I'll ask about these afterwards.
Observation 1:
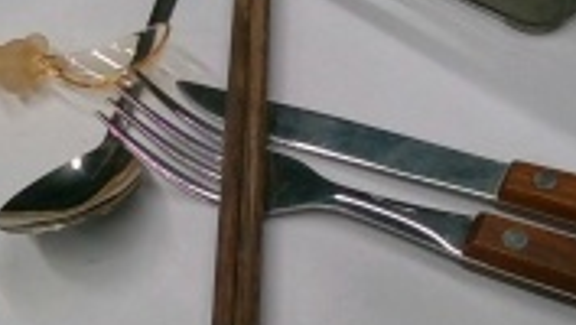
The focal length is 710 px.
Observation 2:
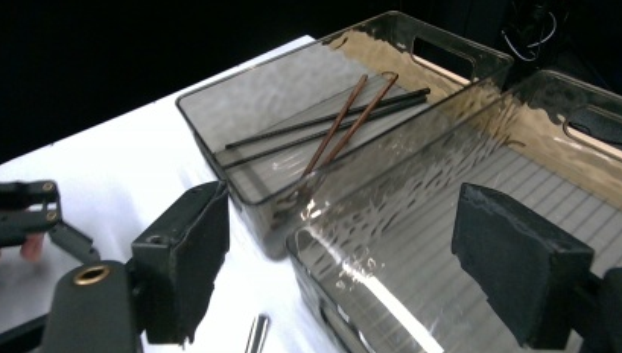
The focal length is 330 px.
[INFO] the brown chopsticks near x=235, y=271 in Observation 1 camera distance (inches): 6.8
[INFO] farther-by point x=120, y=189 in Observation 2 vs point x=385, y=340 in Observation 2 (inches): 4.6
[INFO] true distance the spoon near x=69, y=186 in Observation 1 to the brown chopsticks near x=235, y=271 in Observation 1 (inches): 2.0
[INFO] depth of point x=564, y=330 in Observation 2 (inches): 2.7
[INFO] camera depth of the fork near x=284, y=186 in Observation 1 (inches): 7.5
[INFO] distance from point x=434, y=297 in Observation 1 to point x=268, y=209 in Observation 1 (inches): 1.9
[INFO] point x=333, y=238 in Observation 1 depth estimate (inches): 7.2
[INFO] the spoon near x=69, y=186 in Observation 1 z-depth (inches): 7.2
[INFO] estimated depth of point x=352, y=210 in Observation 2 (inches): 8.4
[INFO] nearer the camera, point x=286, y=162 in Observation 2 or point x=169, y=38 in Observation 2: point x=286, y=162 in Observation 2
